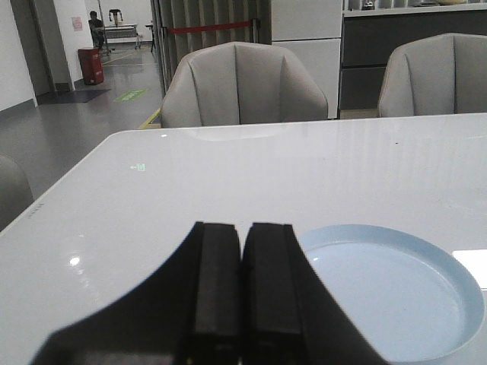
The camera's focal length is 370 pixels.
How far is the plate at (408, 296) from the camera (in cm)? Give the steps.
Physical span ≈ 16.6 cm
Opposite edges: (355, 225), (453, 351)
Apparent span = sqrt((453 - 355)^2 + (351 - 225)^2) = 160 px
Depth = focal length * physical span / apparent span = 370 * 16.6 / 160 = 38.4 cm
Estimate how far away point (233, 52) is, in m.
1.180
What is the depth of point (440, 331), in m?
0.314
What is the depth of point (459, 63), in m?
1.060
